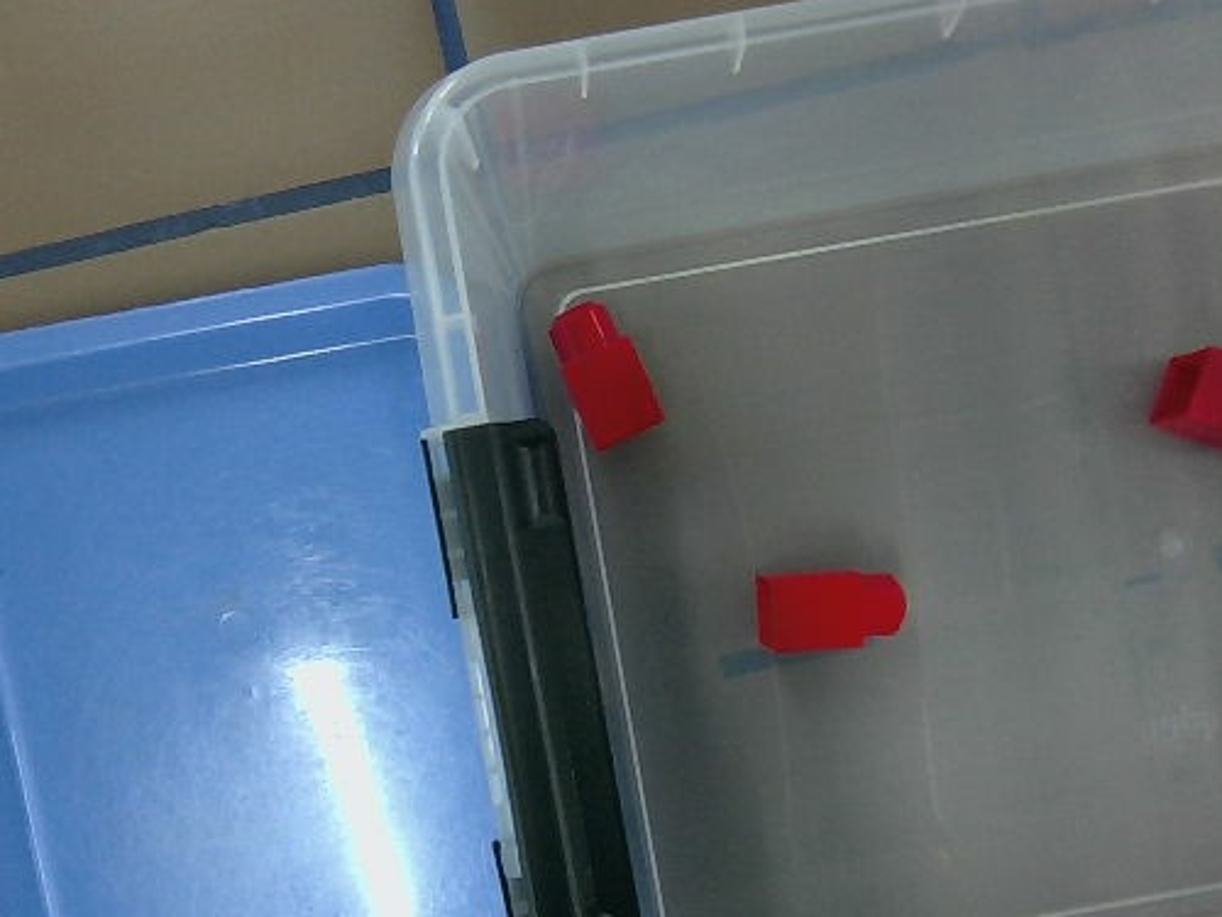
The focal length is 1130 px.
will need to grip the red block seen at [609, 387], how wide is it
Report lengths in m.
0.03 m

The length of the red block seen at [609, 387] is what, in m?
0.06 m

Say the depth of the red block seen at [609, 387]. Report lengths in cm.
46 cm

